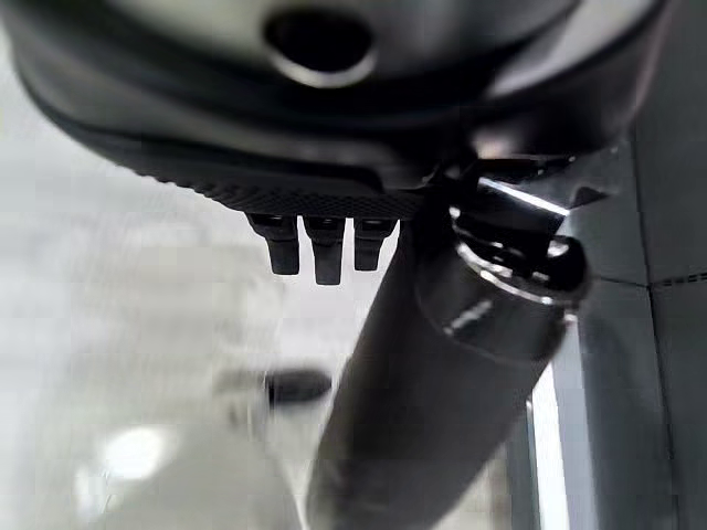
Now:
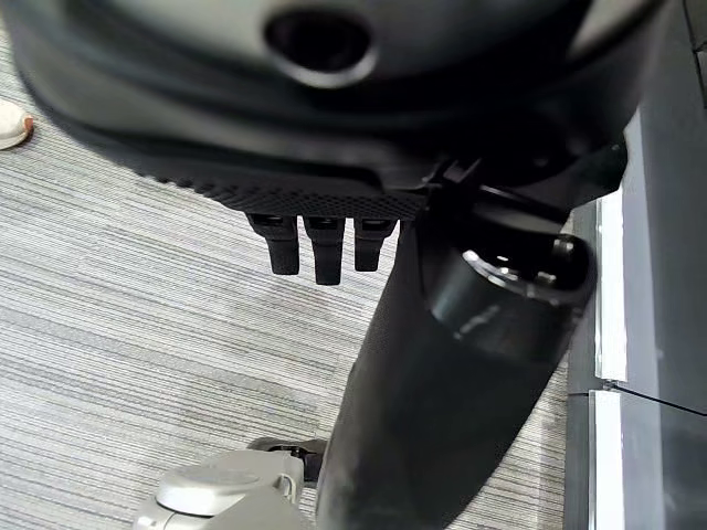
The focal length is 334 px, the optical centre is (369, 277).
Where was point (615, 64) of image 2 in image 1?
on the gripper
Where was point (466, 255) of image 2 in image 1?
moved
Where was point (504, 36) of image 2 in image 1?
on the gripper
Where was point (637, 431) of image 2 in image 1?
hidden
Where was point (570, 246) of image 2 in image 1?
on the gripper
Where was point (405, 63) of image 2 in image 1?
on the gripper
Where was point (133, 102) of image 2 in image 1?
on the gripper
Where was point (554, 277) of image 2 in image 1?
on the gripper
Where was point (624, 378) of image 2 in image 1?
hidden
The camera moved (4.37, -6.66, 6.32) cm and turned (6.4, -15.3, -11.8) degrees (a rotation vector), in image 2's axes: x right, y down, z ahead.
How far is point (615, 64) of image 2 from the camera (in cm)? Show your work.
In image 1: it moves with the camera, so can't triangulate
Depth ≈ 5.0 cm
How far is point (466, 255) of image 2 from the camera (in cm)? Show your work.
In image 1: it moved, so can't triangulate
Depth ≈ 9.5 cm
